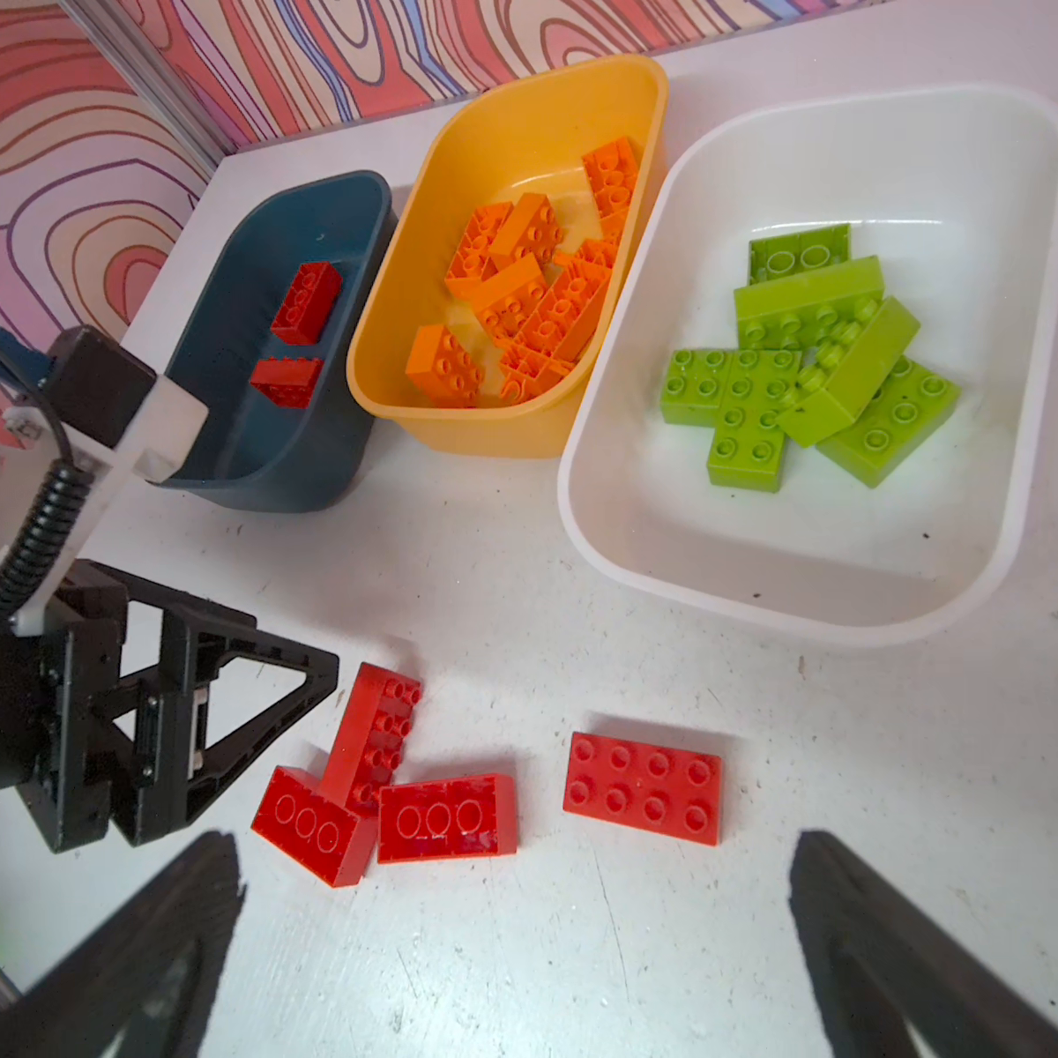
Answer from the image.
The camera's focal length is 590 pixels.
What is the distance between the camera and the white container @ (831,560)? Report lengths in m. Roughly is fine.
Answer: Approximately 0.27 meters.
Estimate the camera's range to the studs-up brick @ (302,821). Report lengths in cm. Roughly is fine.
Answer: Approximately 30 centimeters.
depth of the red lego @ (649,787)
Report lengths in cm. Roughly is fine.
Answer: Approximately 25 centimeters.
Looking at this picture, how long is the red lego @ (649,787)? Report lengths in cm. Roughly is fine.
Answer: Approximately 6 centimeters.
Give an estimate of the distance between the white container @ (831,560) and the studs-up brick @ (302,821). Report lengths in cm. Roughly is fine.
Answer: Approximately 28 centimeters.
